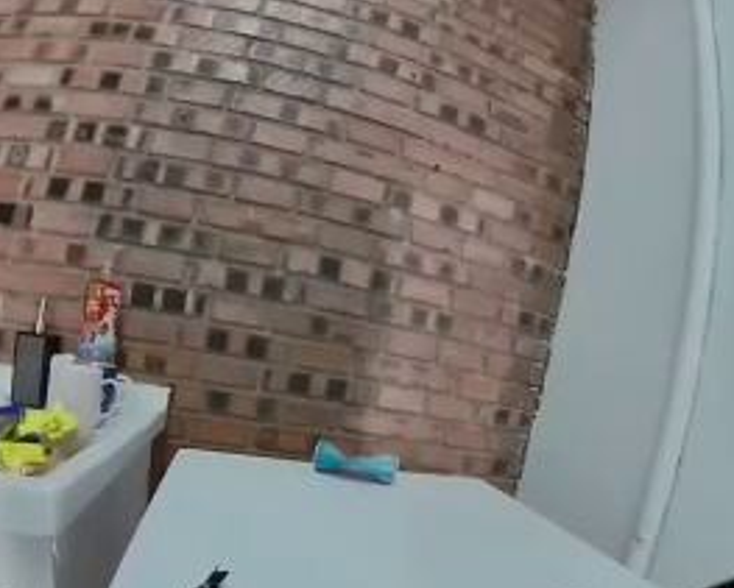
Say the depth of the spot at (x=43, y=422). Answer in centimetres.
42.1cm.
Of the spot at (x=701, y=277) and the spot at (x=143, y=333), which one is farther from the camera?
The spot at (x=143, y=333).
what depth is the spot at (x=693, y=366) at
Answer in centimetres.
59.1cm.
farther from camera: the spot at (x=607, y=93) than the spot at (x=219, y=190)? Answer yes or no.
Yes.
